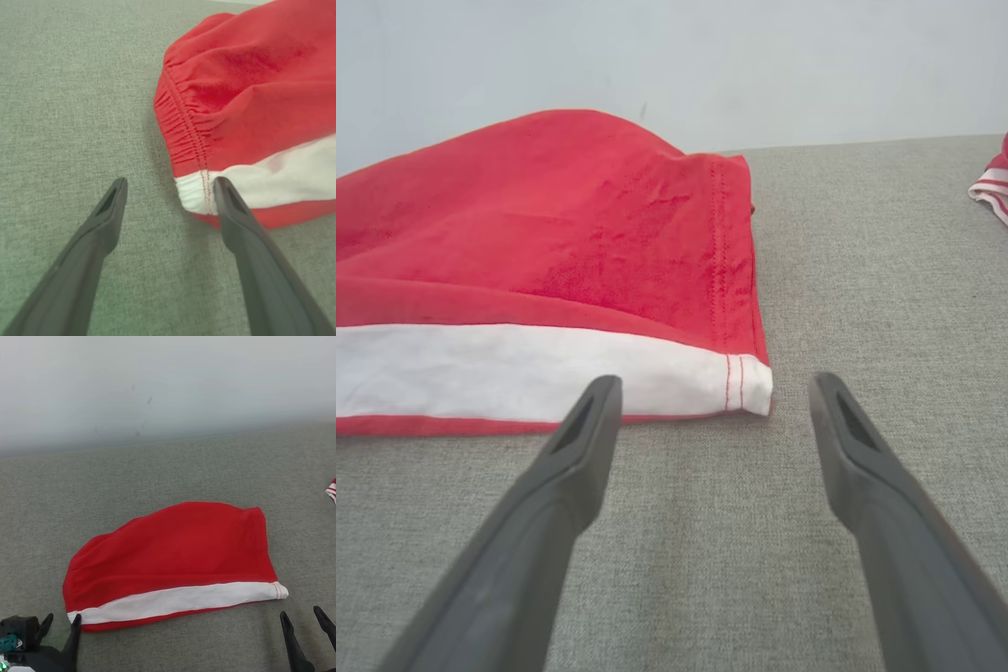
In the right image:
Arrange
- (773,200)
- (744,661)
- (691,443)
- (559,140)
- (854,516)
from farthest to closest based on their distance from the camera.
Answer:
1. (773,200)
2. (559,140)
3. (691,443)
4. (744,661)
5. (854,516)

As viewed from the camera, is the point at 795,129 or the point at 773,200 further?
the point at 795,129

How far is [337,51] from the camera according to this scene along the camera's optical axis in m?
0.594

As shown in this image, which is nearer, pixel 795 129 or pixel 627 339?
pixel 627 339

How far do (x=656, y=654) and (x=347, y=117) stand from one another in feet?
2.406

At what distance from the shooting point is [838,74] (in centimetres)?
53.2

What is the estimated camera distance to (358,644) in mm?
158

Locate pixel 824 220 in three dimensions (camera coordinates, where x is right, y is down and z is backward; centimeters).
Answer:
(9.3, -7.1, -28.8)

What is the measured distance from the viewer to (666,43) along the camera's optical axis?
1.788 feet

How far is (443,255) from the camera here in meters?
0.226

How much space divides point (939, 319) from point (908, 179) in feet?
0.517

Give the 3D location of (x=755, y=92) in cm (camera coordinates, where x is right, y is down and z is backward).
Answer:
(9.8, -28.0, -55.9)

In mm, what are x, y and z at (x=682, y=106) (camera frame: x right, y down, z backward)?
(14, -269, -581)

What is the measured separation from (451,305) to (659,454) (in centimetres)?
10.4

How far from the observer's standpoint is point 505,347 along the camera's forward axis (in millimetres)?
197

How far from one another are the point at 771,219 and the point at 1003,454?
193 millimetres

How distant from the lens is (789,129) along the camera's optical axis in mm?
576

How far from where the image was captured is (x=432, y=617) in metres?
0.061

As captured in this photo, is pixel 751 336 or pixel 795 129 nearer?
pixel 751 336

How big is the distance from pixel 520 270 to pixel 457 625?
174mm

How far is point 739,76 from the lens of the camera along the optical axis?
552mm

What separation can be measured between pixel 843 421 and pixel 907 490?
2.1cm

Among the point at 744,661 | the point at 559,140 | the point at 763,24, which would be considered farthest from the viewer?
the point at 763,24
